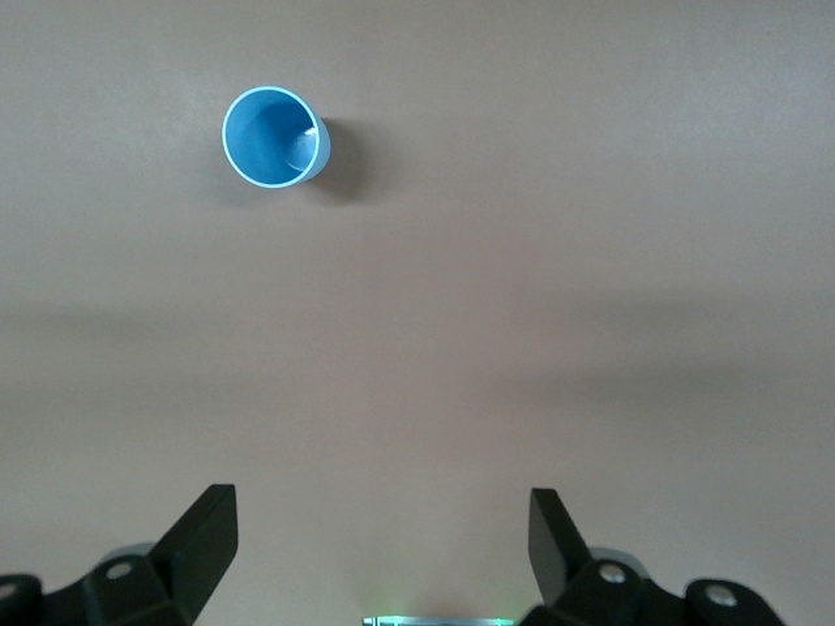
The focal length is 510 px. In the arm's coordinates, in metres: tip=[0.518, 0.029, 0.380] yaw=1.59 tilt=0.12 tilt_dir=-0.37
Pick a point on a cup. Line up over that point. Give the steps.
Cup: pixel (277, 142)
Spot straight below the gripper: (422, 291)
Offset right in the image ~ -0.139 m
Offset up in the image ~ 0.151 m
Image right, in the arm's axes = (cos(yaw), sin(yaw)) = (cos(1.59), sin(1.59)) = (-0.019, 1.000)
Image up, in the arm's axes = (-sin(yaw), cos(yaw)) = (-1.000, -0.019)
Move = offset right * image right + offset up * image up = -0.139 * (-0.019, 1.000) + 0.151 * (-1.000, -0.019) = (-0.148, -0.142) m
Target = tip + move = (0.518, 0.029) + (-0.148, -0.142) = (0.370, -0.113) m
Distance to move = sqrt((-0.148)**2 + (-0.142)**2) = 0.205 m
Already lined up (within 0.02 m)? 0.205 >= 0.02, so no
